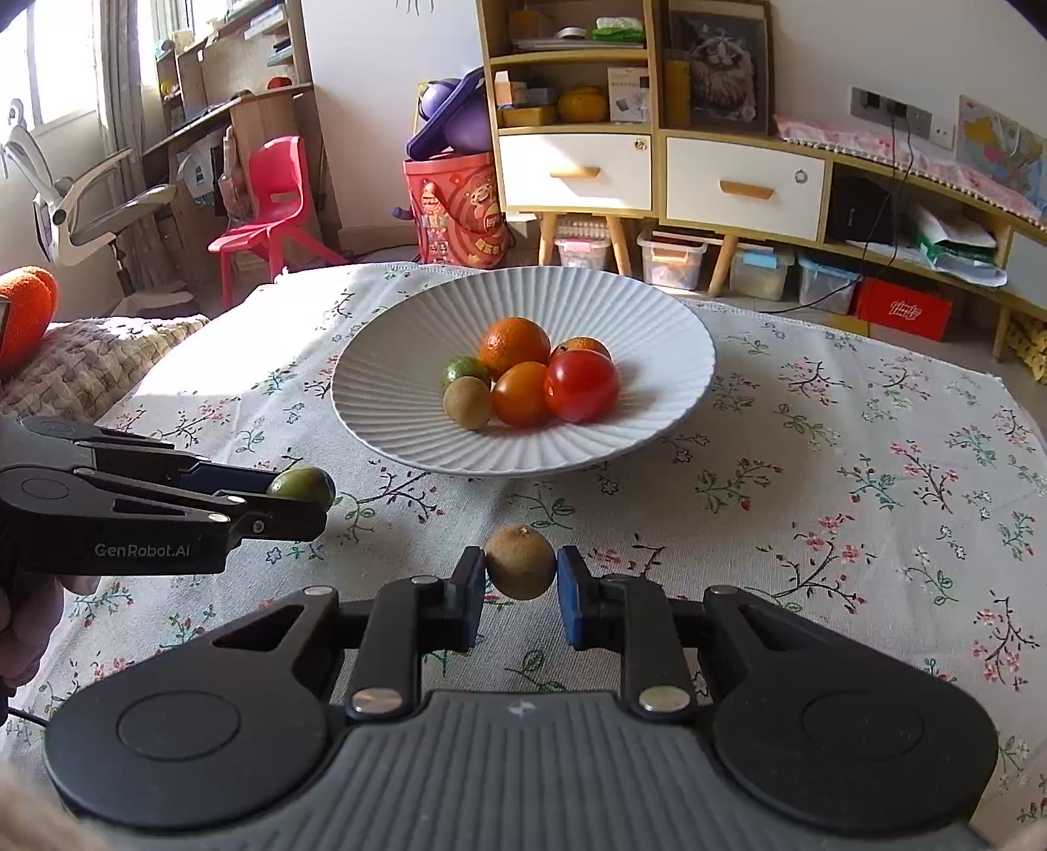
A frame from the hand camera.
- Is it wrong to say that the green fruit at (x=300, y=483) sits left of the red tomato at (x=583, y=385) from the camera's point of view?
- No
- Suppose a depth-based mist overlay is applied to the picture. Which of the small brown fruit at (x=521, y=560) or the green fruit at (x=300, y=483) would be hidden less by the mist?
- The small brown fruit
- Would pushing the green fruit at (x=300, y=483) to the left, as seen from the camera, move it toward the red tomato at (x=583, y=385)?
- No
